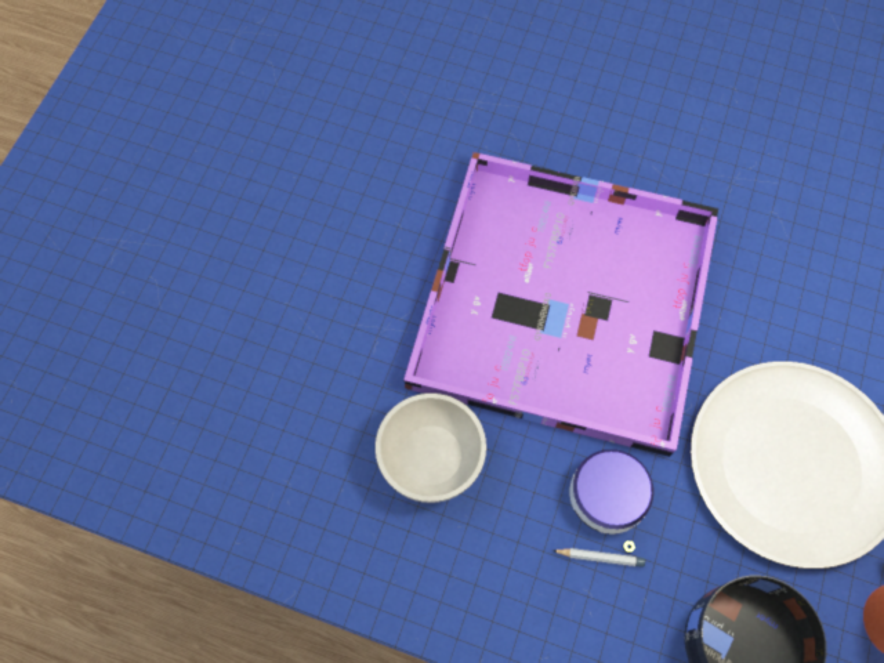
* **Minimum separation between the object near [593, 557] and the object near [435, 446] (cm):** 11.0
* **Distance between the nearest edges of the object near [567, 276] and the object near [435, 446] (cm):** 1.2
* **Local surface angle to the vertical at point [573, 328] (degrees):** 90
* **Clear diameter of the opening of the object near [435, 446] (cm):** 10.7
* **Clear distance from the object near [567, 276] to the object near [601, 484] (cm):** 1.6
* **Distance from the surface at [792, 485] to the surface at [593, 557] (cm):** 23.5
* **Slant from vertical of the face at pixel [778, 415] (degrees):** 90
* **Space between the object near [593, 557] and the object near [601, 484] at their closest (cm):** 2.0
